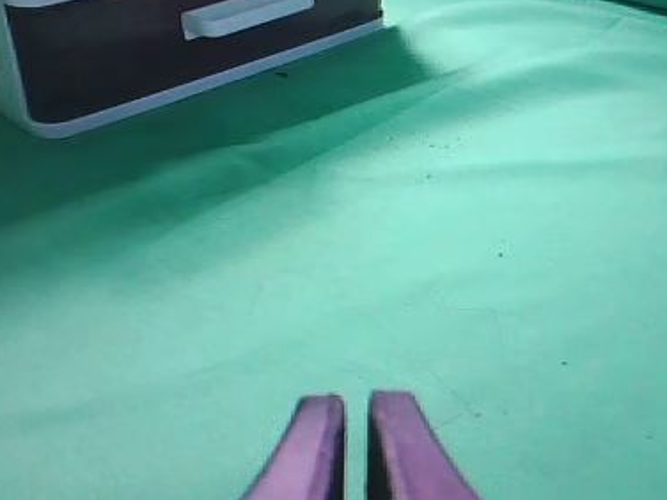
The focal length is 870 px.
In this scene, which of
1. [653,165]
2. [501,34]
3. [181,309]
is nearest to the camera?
[181,309]

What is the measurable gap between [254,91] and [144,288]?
253 mm

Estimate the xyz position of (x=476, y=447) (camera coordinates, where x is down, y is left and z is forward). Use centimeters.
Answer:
(8.7, -6.3, 38.4)

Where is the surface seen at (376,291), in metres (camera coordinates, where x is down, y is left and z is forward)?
(0.023, -0.024, 0.474)

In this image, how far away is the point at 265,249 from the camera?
503 mm

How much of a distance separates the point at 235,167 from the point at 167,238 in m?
0.09

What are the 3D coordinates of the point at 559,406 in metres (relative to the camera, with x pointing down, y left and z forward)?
(0.073, -0.105, 0.406)

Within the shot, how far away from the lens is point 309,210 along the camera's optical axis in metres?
0.54

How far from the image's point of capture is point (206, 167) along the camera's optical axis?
1.892 ft

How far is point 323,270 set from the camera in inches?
19.17

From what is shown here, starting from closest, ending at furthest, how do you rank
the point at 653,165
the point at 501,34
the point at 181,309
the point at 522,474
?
1. the point at 522,474
2. the point at 181,309
3. the point at 653,165
4. the point at 501,34

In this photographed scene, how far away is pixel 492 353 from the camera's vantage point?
0.43 metres

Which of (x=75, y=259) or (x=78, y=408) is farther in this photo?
(x=75, y=259)

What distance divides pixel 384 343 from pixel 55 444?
160 millimetres

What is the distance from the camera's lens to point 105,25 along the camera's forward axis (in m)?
0.59

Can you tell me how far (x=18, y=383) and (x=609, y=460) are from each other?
10.55 inches

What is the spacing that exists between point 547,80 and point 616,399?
36.1 centimetres

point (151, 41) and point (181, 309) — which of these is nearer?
point (181, 309)

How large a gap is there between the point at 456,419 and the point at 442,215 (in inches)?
6.75

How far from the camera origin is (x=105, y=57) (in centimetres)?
60.3

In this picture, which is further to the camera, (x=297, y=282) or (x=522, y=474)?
(x=297, y=282)

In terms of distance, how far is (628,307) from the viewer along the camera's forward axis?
18.44 inches

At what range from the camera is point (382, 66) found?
0.72 m
